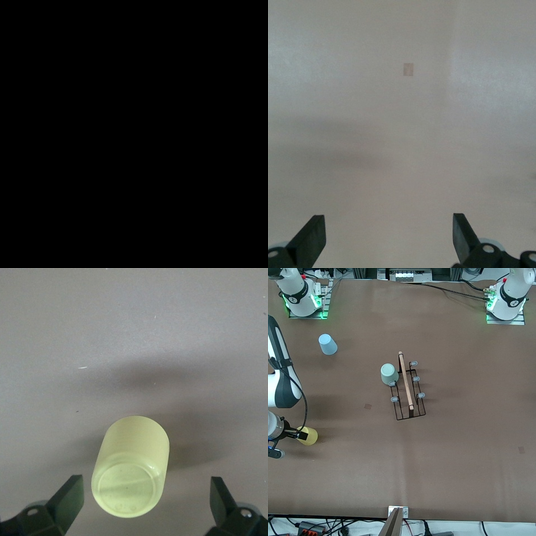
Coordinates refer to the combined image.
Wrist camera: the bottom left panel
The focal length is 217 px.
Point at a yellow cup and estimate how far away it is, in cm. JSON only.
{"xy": [131, 474], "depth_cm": 16.3}
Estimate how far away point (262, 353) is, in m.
0.234
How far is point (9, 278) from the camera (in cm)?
21.1
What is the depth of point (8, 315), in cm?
21.7
